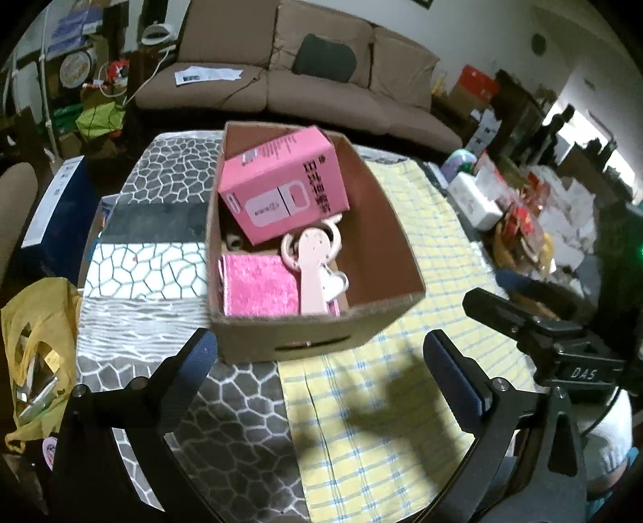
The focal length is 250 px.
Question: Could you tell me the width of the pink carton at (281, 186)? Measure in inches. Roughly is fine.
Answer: 6 inches

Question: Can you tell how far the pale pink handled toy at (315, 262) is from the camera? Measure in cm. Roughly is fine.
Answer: 31 centimeters

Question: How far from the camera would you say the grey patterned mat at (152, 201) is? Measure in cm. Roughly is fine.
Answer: 36 centimeters

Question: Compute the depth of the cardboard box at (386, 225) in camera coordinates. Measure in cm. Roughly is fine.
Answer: 28 centimeters

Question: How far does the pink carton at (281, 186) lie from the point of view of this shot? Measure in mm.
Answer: 288 millimeters

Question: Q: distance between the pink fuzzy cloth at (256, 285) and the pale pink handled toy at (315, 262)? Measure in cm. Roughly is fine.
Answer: 8 centimeters

